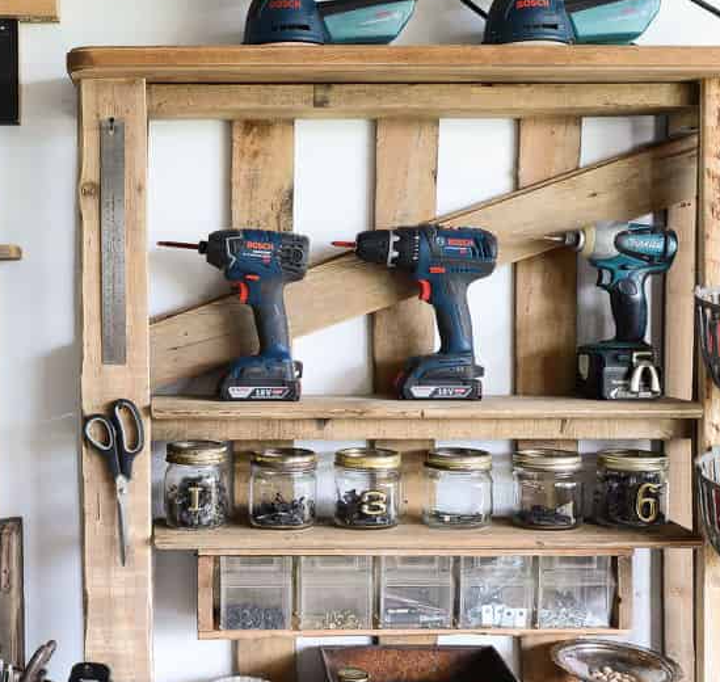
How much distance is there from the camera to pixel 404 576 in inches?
76.3

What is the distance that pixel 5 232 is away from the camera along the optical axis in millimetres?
2027

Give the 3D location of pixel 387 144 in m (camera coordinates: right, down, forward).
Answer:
(0.06, -0.40, 2.01)

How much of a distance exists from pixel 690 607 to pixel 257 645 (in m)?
0.90

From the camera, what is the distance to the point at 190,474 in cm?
189

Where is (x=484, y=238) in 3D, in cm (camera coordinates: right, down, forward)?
(24, -20, 188)

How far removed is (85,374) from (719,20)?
1.47 meters

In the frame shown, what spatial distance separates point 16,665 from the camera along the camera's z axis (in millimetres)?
1946

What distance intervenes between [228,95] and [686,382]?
1.09 metres

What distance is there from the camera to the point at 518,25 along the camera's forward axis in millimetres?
1789

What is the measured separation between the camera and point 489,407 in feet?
5.96

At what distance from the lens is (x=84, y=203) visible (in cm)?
181

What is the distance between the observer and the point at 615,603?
1877 millimetres

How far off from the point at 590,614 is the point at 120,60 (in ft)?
4.48

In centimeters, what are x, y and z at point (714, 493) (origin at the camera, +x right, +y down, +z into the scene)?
(62, 27, 167)

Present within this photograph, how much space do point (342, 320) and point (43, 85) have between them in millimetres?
774

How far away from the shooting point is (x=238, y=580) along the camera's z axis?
191cm

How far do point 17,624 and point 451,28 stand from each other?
4.93 feet
